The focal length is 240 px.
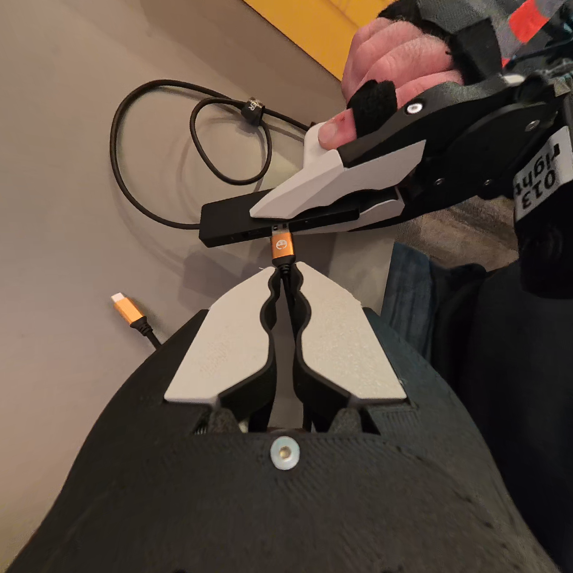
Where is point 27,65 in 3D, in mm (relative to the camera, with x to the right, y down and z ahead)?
(-192, -164, 178)

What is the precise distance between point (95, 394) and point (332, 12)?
36.8 cm

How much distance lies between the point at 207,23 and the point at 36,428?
35.9 cm

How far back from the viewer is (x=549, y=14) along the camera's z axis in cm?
76.7

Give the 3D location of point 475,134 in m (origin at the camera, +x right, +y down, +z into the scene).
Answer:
(0.091, -0.073, 0.115)

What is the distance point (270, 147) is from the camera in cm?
22.6

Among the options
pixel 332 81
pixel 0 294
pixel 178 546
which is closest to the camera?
pixel 178 546

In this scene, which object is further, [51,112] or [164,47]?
[164,47]

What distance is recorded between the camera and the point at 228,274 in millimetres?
208

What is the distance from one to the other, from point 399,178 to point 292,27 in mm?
229

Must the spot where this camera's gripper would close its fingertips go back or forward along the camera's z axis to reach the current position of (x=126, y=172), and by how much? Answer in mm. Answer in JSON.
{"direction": "forward", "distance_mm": 48}

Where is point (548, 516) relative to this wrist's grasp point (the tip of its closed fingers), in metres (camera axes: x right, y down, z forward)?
(0.186, 0.174, 0.028)

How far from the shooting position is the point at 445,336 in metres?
0.273

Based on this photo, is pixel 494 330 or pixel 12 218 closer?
pixel 12 218

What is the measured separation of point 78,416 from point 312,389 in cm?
18.8

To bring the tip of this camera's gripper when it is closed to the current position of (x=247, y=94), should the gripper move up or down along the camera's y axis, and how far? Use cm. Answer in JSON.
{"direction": "up", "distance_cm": 17.5}

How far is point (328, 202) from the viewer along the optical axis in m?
0.145

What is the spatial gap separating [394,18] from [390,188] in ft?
0.310

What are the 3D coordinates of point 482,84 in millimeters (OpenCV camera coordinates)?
(86, -88, 105)

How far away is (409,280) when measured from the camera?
0.326 m

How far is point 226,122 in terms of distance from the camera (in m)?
0.222

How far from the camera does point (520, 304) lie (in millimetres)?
219

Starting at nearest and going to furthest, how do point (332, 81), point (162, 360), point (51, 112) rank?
point (162, 360) < point (51, 112) < point (332, 81)

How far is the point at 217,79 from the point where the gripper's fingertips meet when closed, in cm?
21.0

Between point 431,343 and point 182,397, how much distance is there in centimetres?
30.2

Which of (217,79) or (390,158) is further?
(217,79)

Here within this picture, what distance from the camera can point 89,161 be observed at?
0.604 ft
